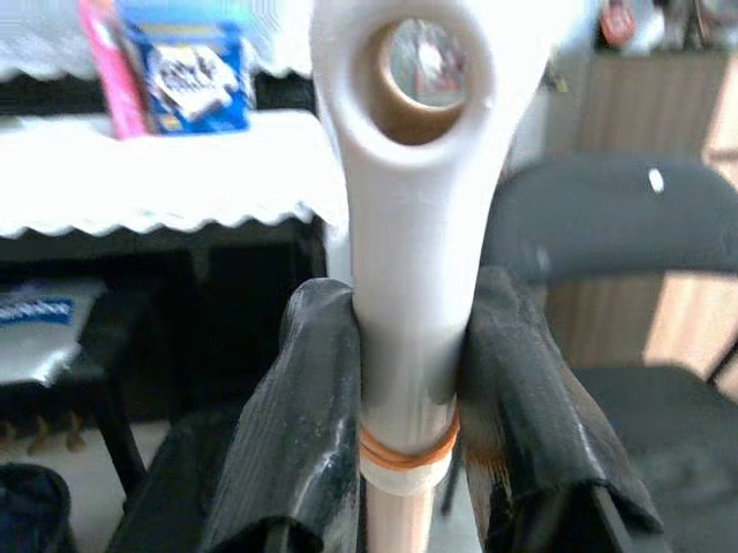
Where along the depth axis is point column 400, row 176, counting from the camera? 0.062 meters
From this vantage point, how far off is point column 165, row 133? 0.689 meters
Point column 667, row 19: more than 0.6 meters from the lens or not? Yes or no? Yes
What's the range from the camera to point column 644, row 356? 1.034 meters
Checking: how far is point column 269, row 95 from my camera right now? 0.856 meters
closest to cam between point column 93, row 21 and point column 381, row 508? Point column 381, row 508
